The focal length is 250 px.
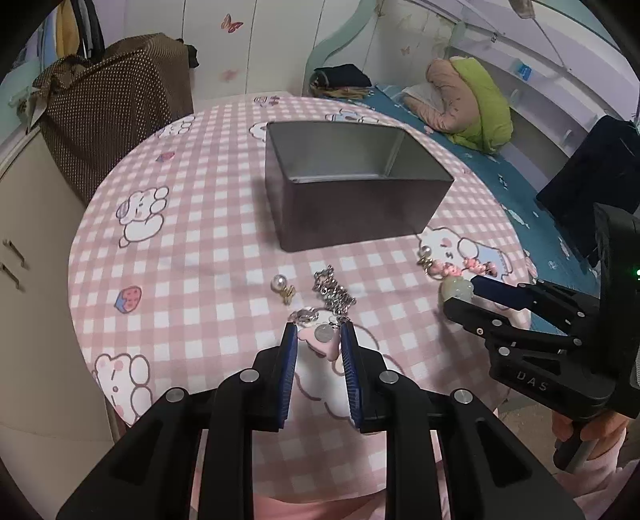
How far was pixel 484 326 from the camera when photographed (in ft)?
0.440

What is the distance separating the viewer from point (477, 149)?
1189 mm

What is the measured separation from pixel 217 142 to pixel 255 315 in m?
0.249

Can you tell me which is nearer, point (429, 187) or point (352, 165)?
point (429, 187)

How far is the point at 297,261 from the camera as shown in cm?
19.1

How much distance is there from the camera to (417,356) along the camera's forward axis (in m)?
0.161

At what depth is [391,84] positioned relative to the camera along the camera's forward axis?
147.6 centimetres

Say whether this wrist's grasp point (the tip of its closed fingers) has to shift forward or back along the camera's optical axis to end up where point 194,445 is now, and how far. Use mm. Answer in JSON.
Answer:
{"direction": "back", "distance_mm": 78}

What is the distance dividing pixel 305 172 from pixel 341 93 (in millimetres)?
1326

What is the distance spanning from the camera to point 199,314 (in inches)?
6.07

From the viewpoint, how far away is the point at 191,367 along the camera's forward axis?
0.133 meters

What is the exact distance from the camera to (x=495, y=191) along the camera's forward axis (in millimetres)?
937

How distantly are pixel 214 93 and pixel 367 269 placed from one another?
157.2cm

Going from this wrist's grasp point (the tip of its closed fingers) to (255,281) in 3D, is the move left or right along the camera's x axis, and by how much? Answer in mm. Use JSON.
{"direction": "left", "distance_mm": 48}

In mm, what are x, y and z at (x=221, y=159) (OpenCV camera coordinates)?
(-118, -127, 254)

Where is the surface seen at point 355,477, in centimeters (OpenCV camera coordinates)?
(2.0, 12.7, 10.9)

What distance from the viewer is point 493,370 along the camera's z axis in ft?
0.342

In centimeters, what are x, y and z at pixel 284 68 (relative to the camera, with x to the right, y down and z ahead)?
(-23.3, -125.9, 117.0)

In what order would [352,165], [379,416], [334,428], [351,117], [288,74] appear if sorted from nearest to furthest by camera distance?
[379,416] < [334,428] < [352,165] < [351,117] < [288,74]

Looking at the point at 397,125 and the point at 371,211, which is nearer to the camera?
the point at 371,211

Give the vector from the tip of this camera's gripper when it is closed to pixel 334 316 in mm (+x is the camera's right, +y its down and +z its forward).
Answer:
(9, -1, 40)

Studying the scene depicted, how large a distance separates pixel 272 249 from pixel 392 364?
0.125m

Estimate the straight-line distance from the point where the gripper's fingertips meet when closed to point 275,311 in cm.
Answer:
4.7

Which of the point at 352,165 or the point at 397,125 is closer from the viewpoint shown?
the point at 352,165

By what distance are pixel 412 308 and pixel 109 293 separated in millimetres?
246

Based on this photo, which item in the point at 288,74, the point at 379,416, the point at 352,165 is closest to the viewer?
the point at 379,416

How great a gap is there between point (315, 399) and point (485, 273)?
0.206 m
